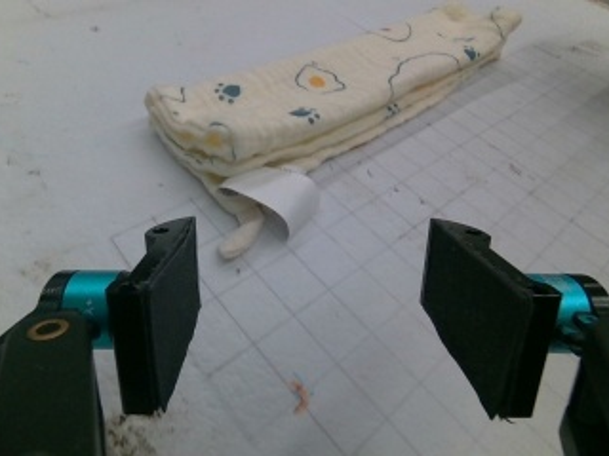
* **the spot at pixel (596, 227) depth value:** 232 mm
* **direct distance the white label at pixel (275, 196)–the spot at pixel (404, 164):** 94 mm
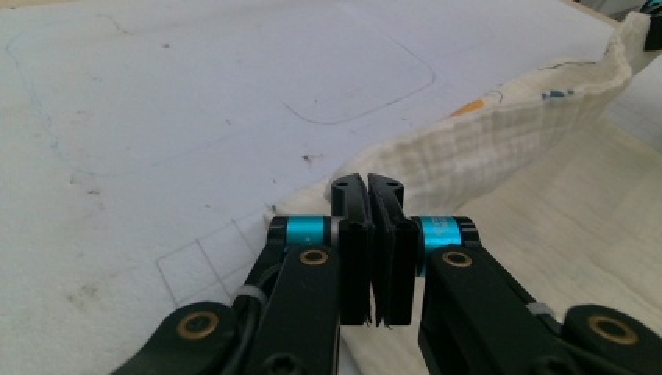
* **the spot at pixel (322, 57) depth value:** 295 mm
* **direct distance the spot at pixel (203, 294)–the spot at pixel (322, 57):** 223 mm
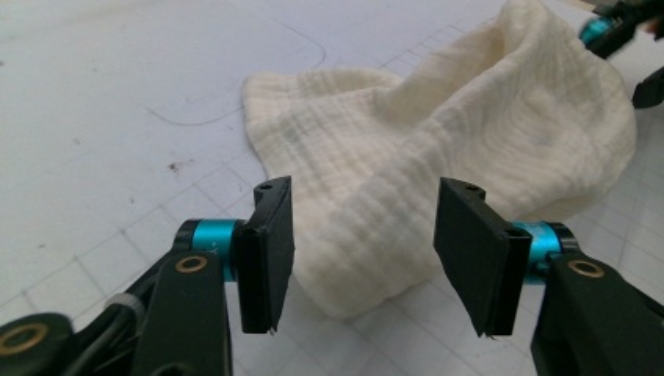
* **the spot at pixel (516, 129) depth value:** 164 mm
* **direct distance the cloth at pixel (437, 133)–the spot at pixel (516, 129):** 52 mm
